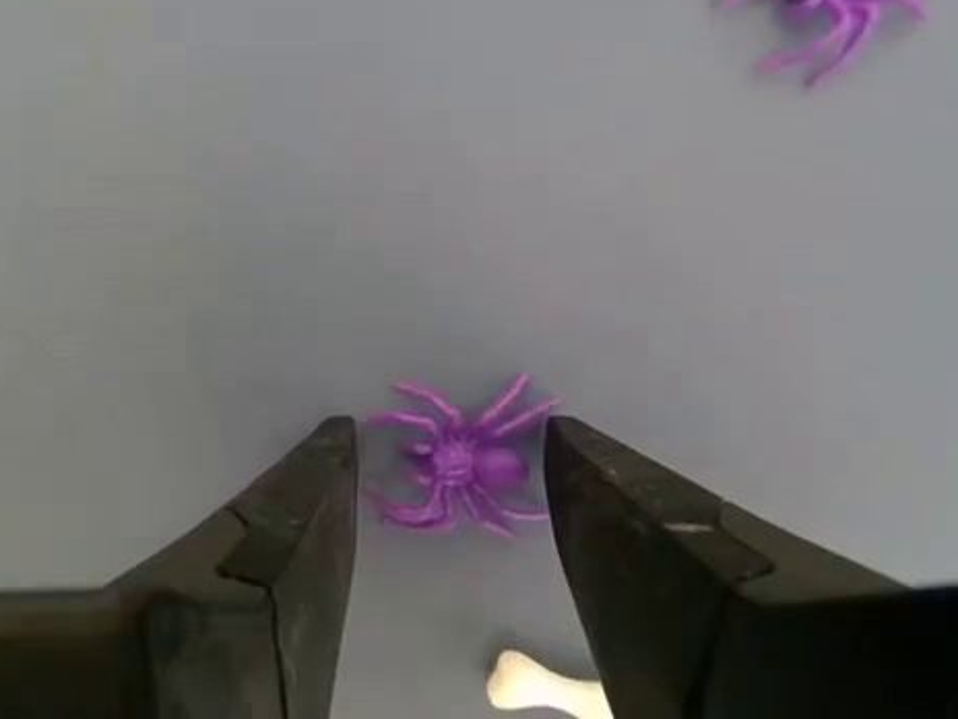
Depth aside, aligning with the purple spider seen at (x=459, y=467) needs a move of 0.002 meters right and 0.001 meters down.
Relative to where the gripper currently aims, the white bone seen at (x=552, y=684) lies 0.018 meters right and 0.038 meters down.
